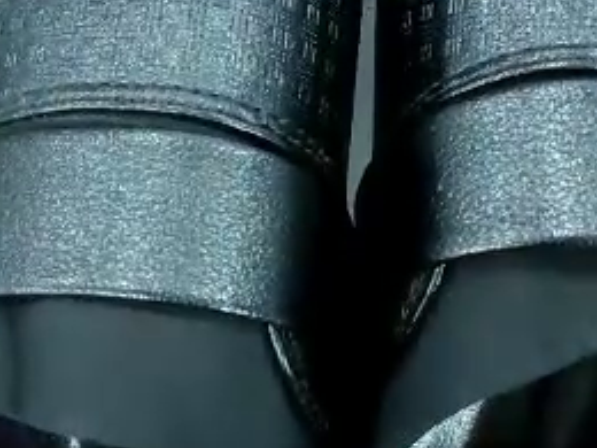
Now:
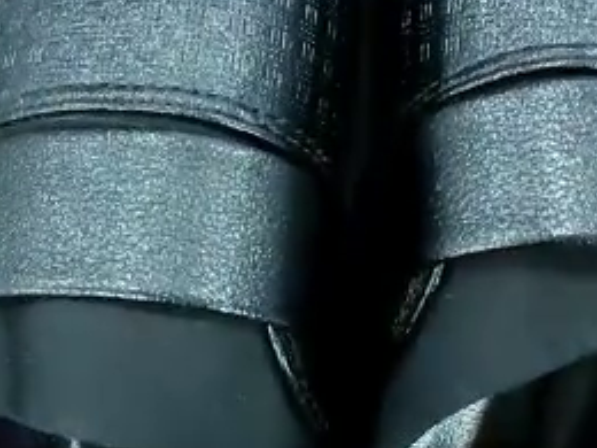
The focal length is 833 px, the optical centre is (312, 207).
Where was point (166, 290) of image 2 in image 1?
moved
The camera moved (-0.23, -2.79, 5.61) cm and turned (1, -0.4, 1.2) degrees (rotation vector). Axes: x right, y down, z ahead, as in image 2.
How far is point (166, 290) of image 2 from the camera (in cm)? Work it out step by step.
In image 1: it moved, so can't triangulate
Estimated depth ≈ 9.9 cm
